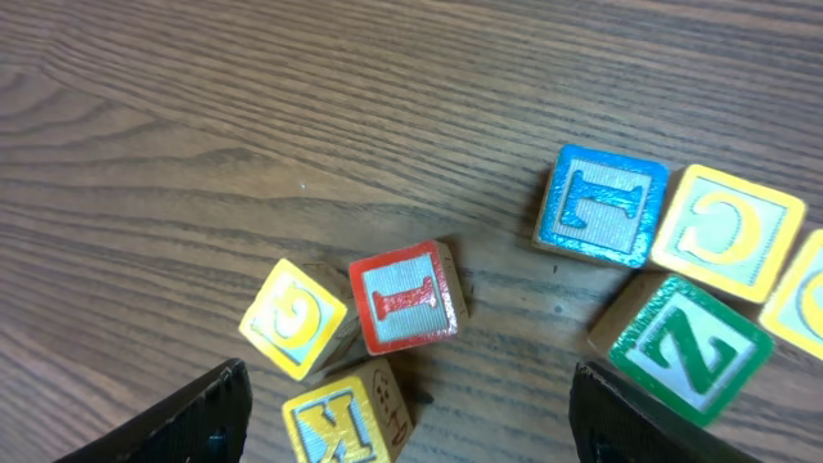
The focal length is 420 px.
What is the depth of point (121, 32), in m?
0.205
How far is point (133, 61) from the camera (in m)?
0.202
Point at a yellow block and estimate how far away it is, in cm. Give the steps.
Location: (296, 314)
Edge pixels: (258, 292), (330, 350)
Size in pixels = √((330 - 258)² + (350 - 292)²) = 92 px
Actual size ≈ 3.1 cm
Depth = focal length × actual size / size in pixels = 420 × 3.1 / 92 = 14.2 cm
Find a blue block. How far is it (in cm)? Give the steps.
Location: (607, 187)
Edge pixels: (547, 192), (657, 219)
Size in pixels = √((657 - 547)² + (219 - 192)²) = 113 px
Actual size ≈ 3.0 cm
Depth = focal length × actual size / size in pixels = 420 × 3.0 / 113 = 11.2 cm
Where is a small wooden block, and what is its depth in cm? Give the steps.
Location: (409, 301)
Edge pixels: (396, 250), (421, 344)
Size in pixels = √((421 - 396)² + (344 - 250)²) = 97 px
Actual size ≈ 2.9 cm
Depth = focal length × actual size / size in pixels = 420 × 2.9 / 97 = 12.6 cm
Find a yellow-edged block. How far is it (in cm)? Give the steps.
Location: (733, 219)
Edge pixels: (706, 285), (747, 182)
Size in pixels = √((747 - 706)² + (285 - 182)²) = 111 px
Actual size ≈ 2.9 cm
Depth = focal length × actual size / size in pixels = 420 × 2.9 / 111 = 11.0 cm
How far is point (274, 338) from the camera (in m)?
0.137
